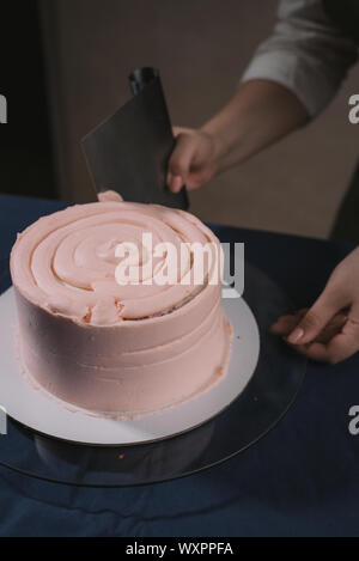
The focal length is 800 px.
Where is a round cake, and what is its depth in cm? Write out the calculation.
Pixel: (121, 309)
Edges: (18, 235), (219, 378)
Size in the image = sqrt((219 - 18)^2 + (378 - 235)^2) = 247 px
True size ≈ 20.1 cm
Depth = focal length * true size / size in the image = 800 * 20.1 / 247 = 65.1 cm
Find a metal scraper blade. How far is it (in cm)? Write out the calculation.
Pixel: (135, 146)
Edges: (133, 201), (139, 69)
Size in the image = sqrt((139 - 133)^2 + (201 - 69)^2) = 132 px
True size ≈ 12.4 cm
Depth = focal length * true size / size in the image = 800 * 12.4 / 132 = 75.2 cm
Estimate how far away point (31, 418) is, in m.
0.633
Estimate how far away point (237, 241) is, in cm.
85.4
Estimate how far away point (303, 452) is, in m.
0.641
